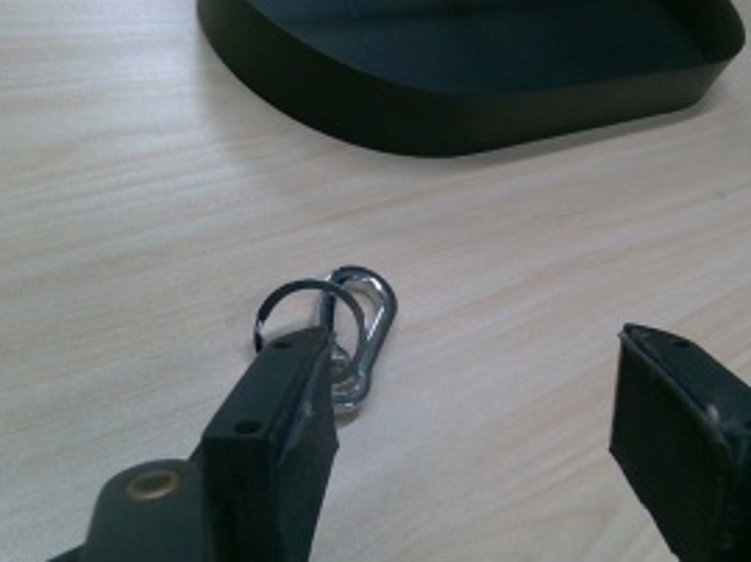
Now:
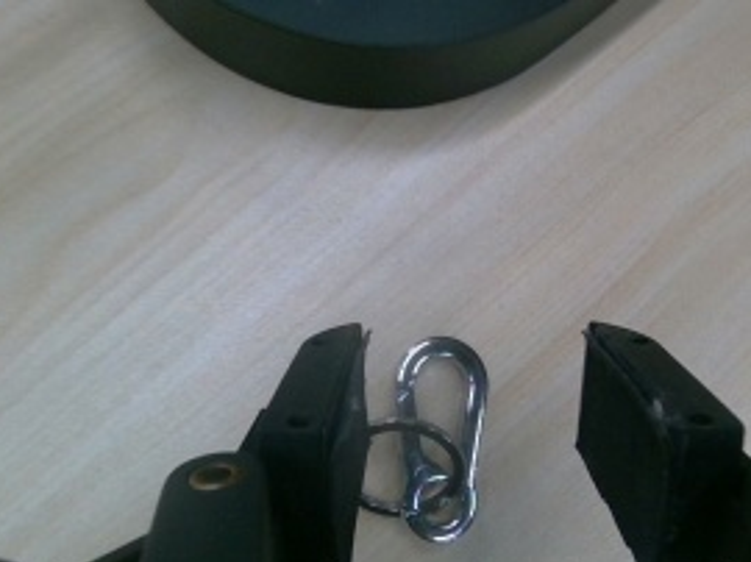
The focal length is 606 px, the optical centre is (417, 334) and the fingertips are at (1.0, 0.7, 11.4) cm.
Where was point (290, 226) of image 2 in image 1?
[265, 184]
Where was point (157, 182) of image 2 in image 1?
[177, 130]
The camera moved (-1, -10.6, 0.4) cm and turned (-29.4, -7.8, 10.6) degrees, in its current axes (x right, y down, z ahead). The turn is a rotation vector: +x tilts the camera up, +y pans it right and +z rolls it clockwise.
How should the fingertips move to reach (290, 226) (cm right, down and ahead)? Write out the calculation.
Match in image 1: (265, 184)
Lens distortion: small
Without the rotation = (265, 184) rotated by (29.4, 7.8, -10.6) degrees = (253, -184)
Disparity in y = -184 - 226 = -410 px
Pixels from centre = -184 - 334 = -518 px
Depth = (focal length × move down - pixels from centre × move ahead) / disparity = (606 × (-10.6) - (-518) × 0.4) / (-410) = (-6423.6 - (-207.2)) / (-410) = -6216.4 / (-410) = 15.2 cm
Right of the camera = (x - centre x) × depth / focal length = (290 - 417) × 15.2 / 606 = -3.2 cm
Down from the camera = (y - centre y) × depth / focal length = (226 - 334) × 15.2 / 606 = -2.7 cm
Offset = (right, down, depth) - fingertips = (-3.2, -2.7, 15.2) - (1.0, 0.7, 11.4) = (-4.2, -3.4, 3.8) cm
Is that point where the fingertips would close? no
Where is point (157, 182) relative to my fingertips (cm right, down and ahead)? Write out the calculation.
Match in image 1: (177, 130)
Lens distortion: small
Without the rotation = (177, 130) rotated by (29.4, 7.8, -10.6) degrees = (124, -239)
Disparity in y = -239 - 182 = -421 px
Pixels from centre = -239 - 334 = -573 px
Depth = (focal length × move down - pixels from centre × move ahead) / disparity = (606 × (-10.6) - (-573) × 0.4) / (-421) = (-6423.6 - (-229.2)) / (-421) = -6194.4 / (-421) = 14.7 cm
Right of the camera = (x - centre x) × depth / focal length = (157 - 417) × 14.7 / 606 = -6.3 cm
Down from the camera = (y - centre y) × depth / focal length = (182 - 334) × 14.7 / 606 = -3.7 cm
Offset = (right, down, depth) - fingertips = (-6.3, -3.7, 14.7) - (1.0, 0.7, 11.4) = (-7.3, -4.4, 3.3) cm
Is that point where the fingertips would close? no
